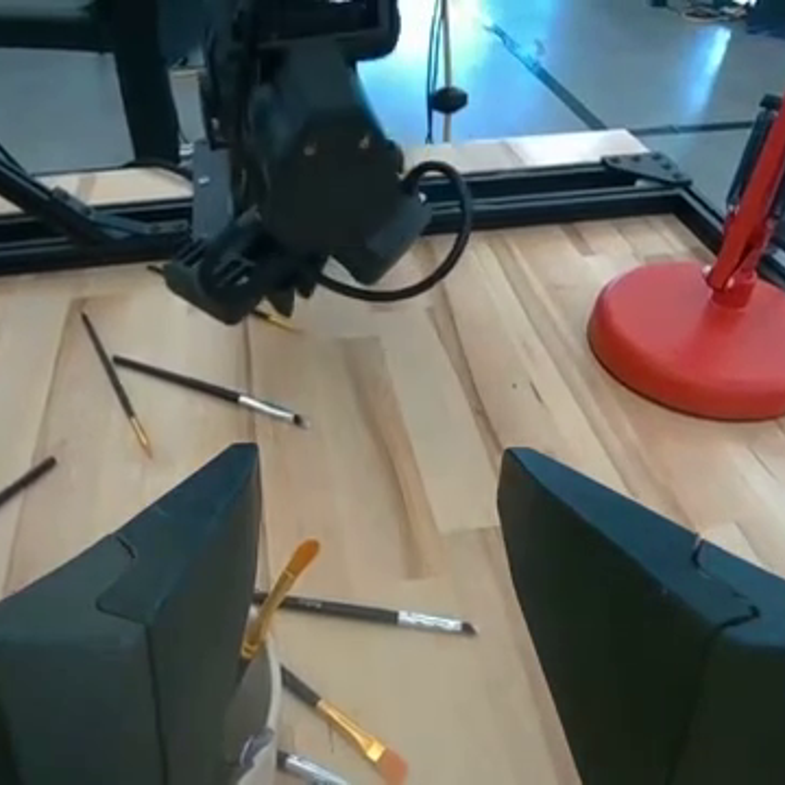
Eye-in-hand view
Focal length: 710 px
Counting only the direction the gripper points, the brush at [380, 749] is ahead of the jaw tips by 130 millimetres.
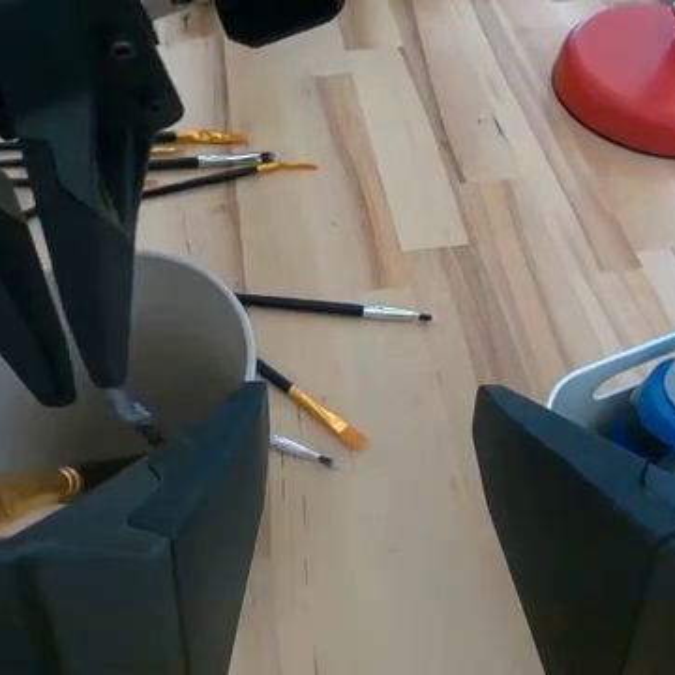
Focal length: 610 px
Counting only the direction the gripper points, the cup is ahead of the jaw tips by 109 millimetres.
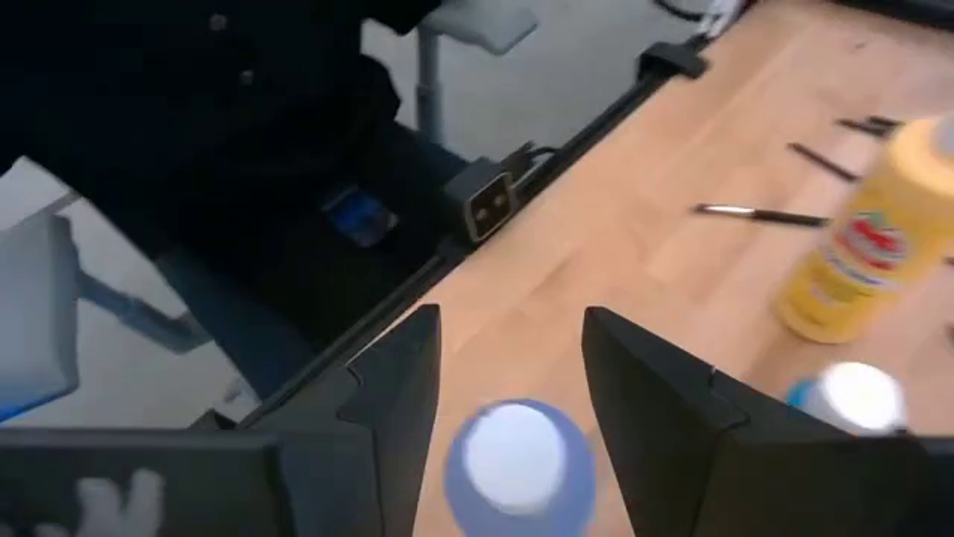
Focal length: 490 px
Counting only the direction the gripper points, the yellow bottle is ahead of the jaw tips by 113 millimetres.
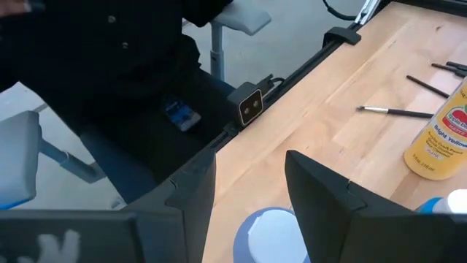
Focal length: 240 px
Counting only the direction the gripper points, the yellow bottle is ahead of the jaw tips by 119 millimetres.
